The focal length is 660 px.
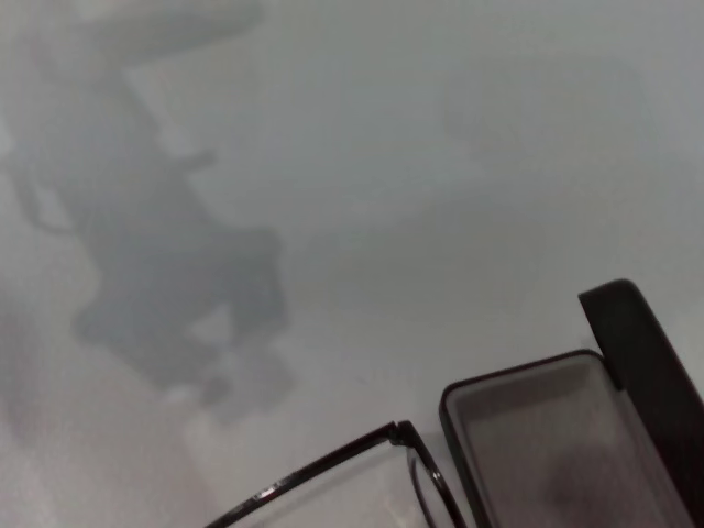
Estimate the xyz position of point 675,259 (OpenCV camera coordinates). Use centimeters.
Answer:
(14.2, -0.3, 30.3)

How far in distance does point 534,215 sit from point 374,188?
7.6cm

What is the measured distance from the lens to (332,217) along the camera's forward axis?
1.024 ft

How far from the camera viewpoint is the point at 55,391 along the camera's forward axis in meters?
0.27

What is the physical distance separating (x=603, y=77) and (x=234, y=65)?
19.7 cm

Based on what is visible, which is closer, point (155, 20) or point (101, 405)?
point (101, 405)

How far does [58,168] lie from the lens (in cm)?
32.8

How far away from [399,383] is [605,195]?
137mm

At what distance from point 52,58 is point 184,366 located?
0.20m

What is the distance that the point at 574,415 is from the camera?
26.4cm

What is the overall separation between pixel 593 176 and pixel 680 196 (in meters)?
0.04

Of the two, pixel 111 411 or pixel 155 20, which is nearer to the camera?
pixel 111 411

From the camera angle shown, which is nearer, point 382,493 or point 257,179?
point 382,493

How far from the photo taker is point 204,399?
0.27 metres

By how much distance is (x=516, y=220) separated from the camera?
312 mm

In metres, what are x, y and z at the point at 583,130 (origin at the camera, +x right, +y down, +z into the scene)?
(0.113, -0.069, 0.338)

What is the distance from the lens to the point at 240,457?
0.26 m

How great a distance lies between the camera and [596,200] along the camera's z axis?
1.041ft

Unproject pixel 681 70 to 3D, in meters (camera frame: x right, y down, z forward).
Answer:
(0.171, -0.104, 0.358)

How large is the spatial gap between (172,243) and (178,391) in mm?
71

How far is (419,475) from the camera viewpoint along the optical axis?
0.849 ft
